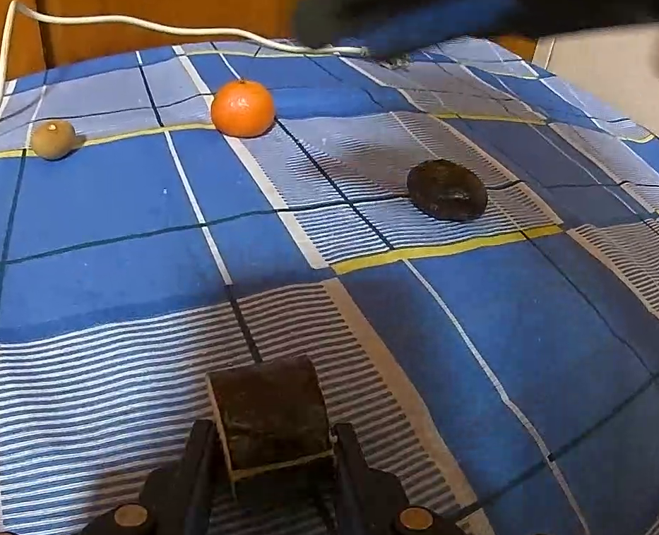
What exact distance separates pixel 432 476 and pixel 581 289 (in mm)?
147

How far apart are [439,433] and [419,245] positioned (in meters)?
0.10

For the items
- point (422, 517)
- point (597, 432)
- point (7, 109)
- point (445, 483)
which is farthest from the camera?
point (7, 109)

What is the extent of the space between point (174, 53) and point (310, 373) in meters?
0.39

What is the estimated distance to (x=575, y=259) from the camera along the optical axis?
225 millimetres

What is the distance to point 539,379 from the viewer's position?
0.505 ft

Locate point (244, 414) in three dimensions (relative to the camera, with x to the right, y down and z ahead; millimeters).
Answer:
(-19, 33, 92)

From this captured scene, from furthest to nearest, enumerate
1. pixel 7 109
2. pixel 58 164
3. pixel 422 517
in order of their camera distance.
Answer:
pixel 7 109, pixel 58 164, pixel 422 517

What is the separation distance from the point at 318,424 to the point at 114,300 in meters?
0.10

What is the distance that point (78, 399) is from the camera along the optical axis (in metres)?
0.12

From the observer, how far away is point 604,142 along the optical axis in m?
0.43

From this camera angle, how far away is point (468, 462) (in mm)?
123

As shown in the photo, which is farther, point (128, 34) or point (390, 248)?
point (128, 34)

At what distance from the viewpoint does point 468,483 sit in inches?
4.60

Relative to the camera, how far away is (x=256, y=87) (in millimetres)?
257

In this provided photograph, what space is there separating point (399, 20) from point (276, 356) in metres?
0.11

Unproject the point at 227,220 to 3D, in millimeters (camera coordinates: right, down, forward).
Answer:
(-47, -22, 198)

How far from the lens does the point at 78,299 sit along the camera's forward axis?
0.15 m

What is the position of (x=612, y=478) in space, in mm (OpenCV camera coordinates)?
(109, 72, 122)

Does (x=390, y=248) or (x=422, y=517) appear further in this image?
(x=390, y=248)

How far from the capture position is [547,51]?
2.177 feet

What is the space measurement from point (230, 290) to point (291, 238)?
44 mm

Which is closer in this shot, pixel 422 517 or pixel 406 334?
pixel 422 517
